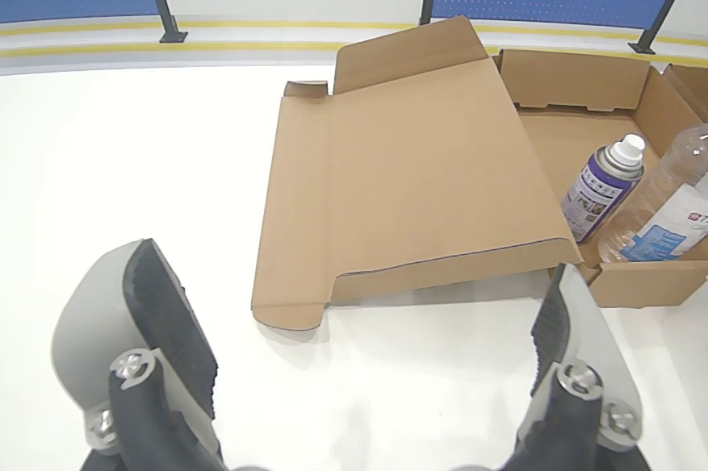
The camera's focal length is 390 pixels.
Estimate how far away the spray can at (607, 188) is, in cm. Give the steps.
Real size ≈ 4.6 cm
Edges: (583, 167), (622, 201)
Size in pixels = sqrt((622 - 583)^2 + (201 - 167)^2) = 52 px
Distance = focal length * real size / size in pixels = 390 * 4.6 / 52 = 34.5 cm
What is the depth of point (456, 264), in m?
0.279
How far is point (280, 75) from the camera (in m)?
0.536
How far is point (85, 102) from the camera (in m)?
0.489
